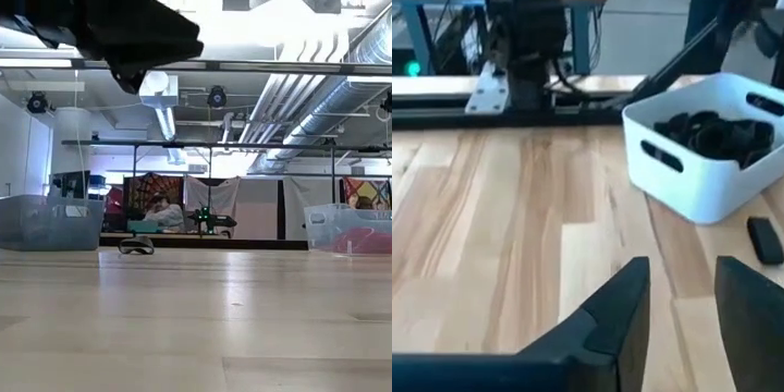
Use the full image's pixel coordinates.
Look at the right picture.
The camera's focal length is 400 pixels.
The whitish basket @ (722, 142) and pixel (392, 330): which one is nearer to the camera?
pixel (392, 330)

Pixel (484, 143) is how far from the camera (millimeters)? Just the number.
532

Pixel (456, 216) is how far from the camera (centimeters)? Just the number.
41.7

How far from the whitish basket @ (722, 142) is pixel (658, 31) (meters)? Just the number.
3.625

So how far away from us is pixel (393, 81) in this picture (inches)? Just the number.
27.0

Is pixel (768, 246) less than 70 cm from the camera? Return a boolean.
true

